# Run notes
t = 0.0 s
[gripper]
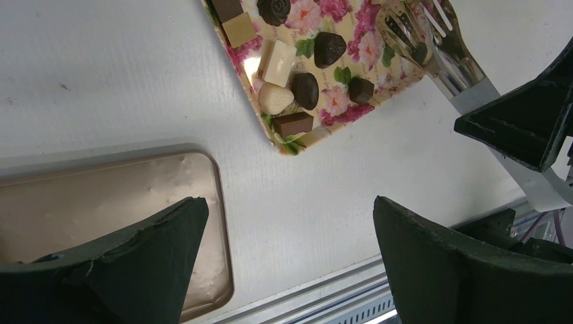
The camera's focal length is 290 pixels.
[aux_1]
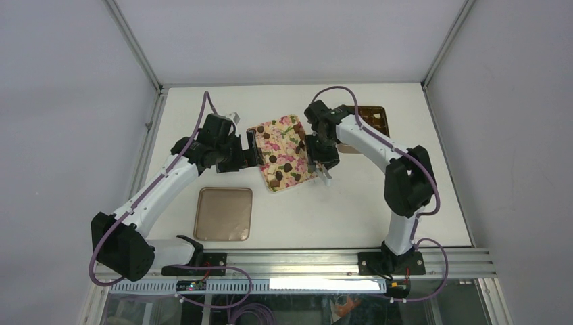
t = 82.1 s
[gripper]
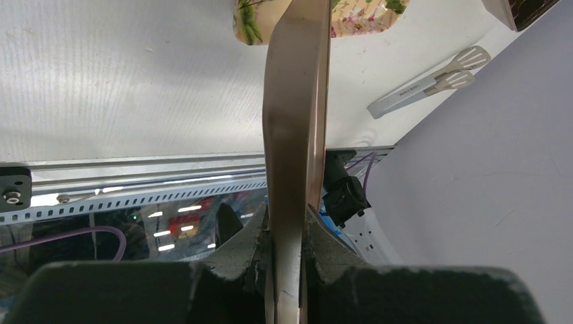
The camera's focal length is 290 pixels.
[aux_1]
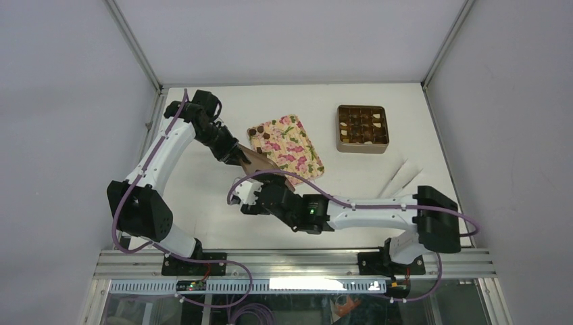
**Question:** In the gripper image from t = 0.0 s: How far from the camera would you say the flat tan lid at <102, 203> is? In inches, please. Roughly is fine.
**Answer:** 10

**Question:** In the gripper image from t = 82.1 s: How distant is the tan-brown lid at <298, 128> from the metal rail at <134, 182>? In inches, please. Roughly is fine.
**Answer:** 15

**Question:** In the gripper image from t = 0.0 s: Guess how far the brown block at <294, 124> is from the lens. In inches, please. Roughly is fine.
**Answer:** 11

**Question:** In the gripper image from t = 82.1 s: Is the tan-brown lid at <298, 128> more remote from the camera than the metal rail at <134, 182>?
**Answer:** no

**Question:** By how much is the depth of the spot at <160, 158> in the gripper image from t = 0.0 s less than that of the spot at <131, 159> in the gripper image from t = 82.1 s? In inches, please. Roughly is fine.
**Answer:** 4

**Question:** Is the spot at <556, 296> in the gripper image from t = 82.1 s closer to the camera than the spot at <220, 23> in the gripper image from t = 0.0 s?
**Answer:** no

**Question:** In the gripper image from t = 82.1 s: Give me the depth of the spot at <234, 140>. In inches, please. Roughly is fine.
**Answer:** 17

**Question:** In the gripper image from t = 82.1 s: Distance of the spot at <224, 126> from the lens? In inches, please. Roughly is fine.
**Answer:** 15

